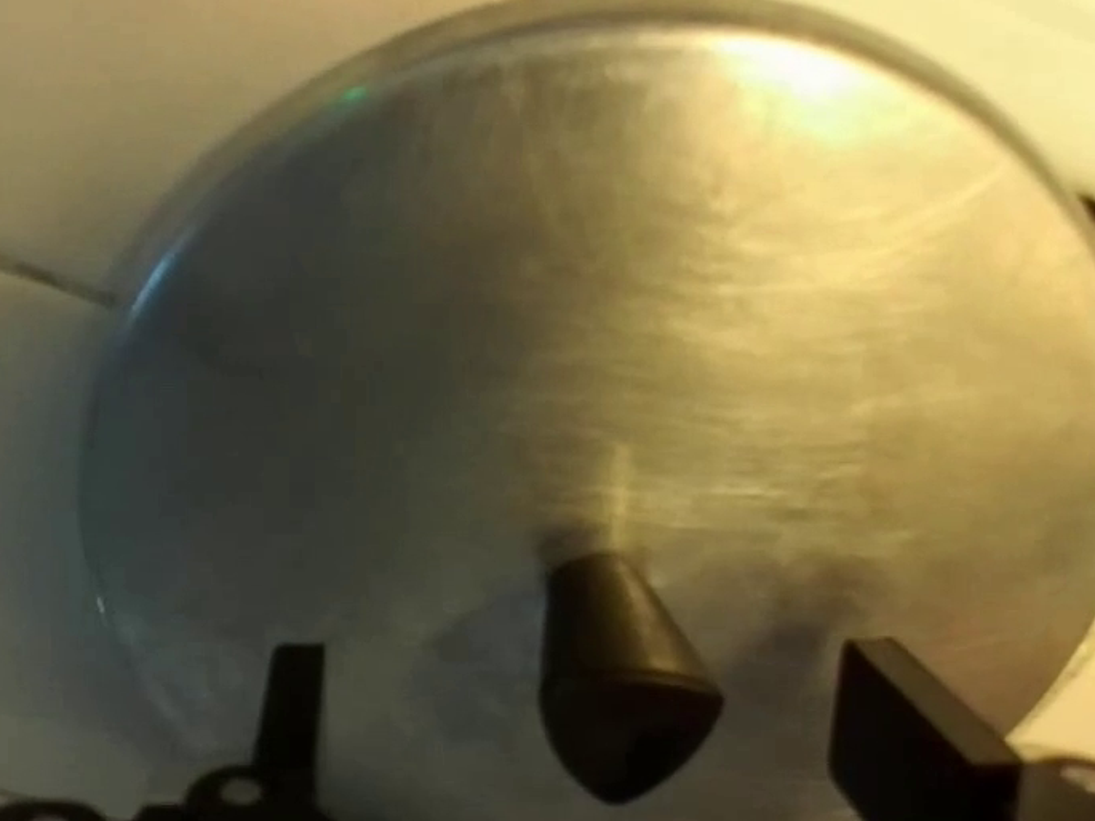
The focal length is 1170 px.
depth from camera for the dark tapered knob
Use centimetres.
around 13.5 centimetres
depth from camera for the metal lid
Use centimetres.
around 14.6 centimetres
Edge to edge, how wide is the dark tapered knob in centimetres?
around 2.0 centimetres
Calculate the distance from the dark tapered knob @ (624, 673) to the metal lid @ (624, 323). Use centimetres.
around 4.4 centimetres
